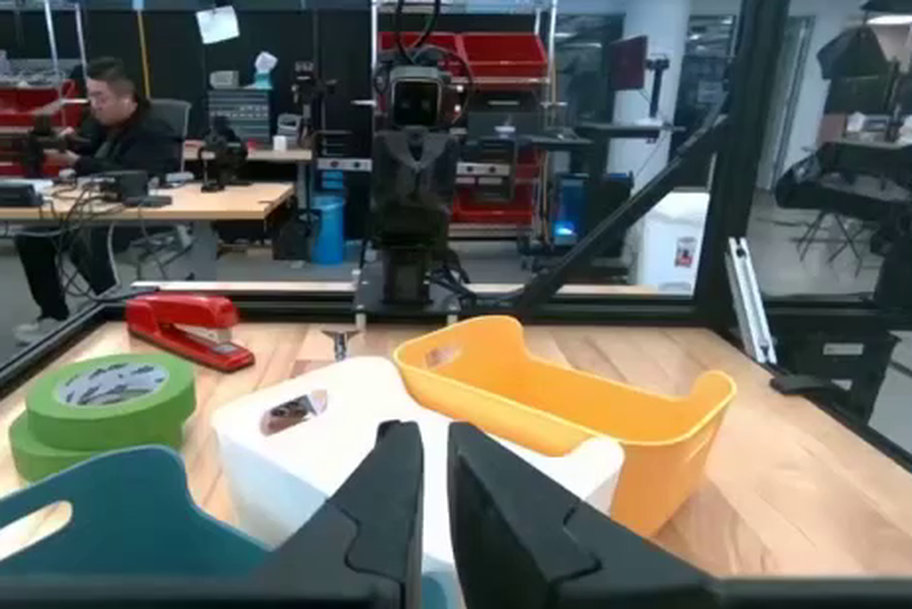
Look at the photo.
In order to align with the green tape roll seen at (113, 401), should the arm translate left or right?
Left, judging by the image.
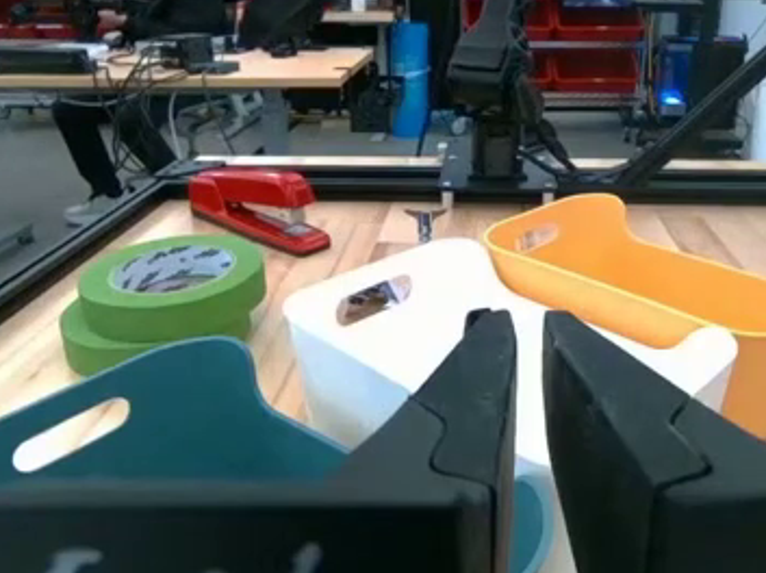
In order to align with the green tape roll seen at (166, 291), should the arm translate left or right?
Left, judging by the image.
